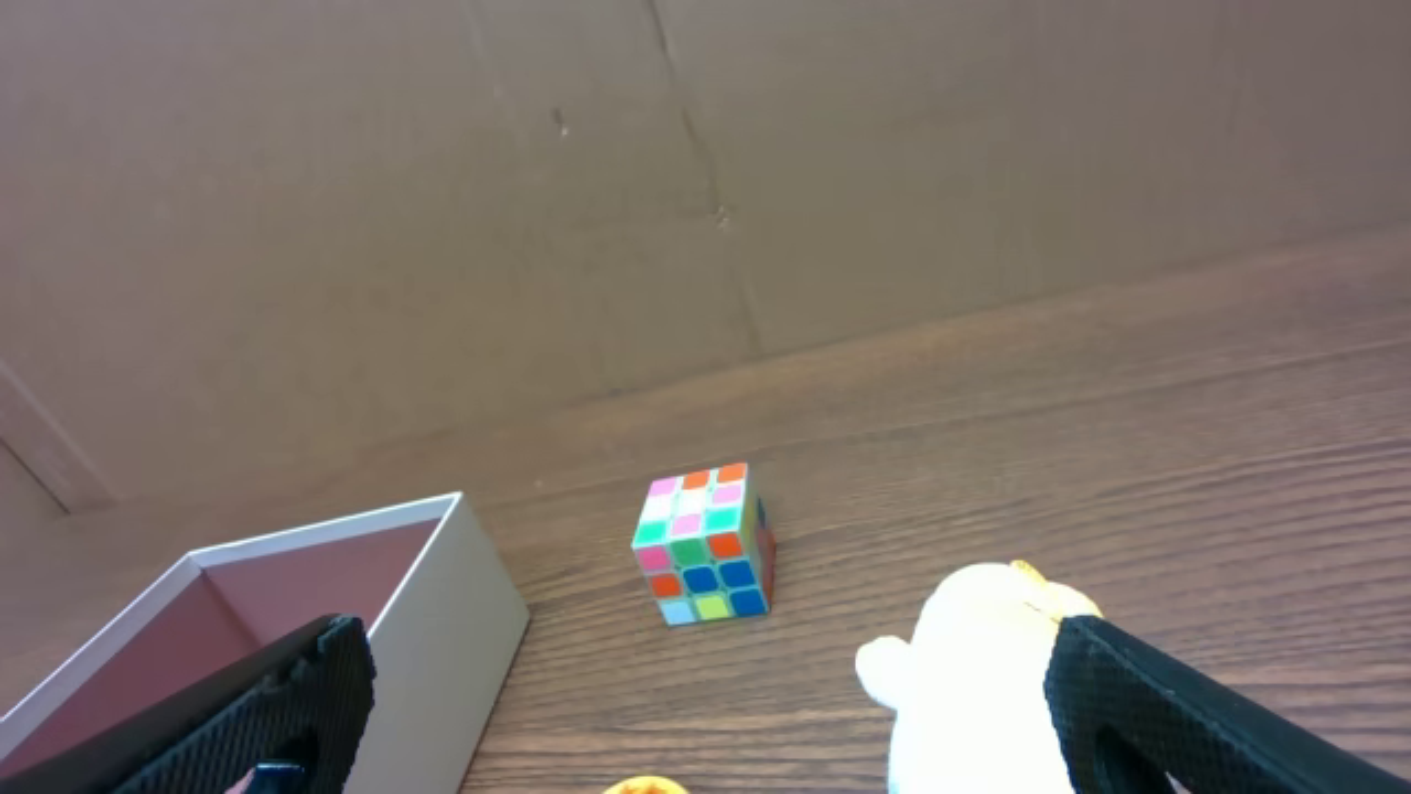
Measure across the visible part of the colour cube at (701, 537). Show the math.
Physical size: about 7.4 cm
Opposite edges: (688, 475), (718, 618)
Size in pixels = sqrt((718 - 688)^2 + (618 - 475)^2) = 146 px
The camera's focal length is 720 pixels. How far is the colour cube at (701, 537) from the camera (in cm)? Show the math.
Depth = focal length * physical size / size in pixels = 720 * 7.4 / 146 = 36.5 cm
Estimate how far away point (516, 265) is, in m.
0.623
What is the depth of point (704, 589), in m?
0.356
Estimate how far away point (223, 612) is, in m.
0.428
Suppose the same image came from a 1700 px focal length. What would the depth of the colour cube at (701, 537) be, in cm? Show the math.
Depth = focal length * physical size / size in pixels = 1700 * 7.4 / 146 = 86.2 cm
